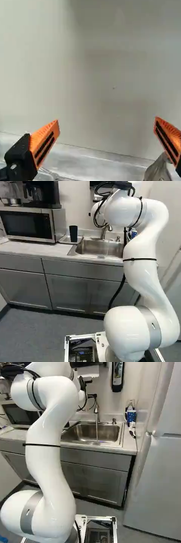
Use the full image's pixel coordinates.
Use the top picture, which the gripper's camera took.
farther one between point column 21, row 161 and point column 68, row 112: Point column 68, row 112
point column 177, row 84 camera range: 21.6 centimetres
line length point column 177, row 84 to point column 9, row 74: 39.0 centimetres
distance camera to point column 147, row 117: 26.3 centimetres
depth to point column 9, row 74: 33.1 centimetres
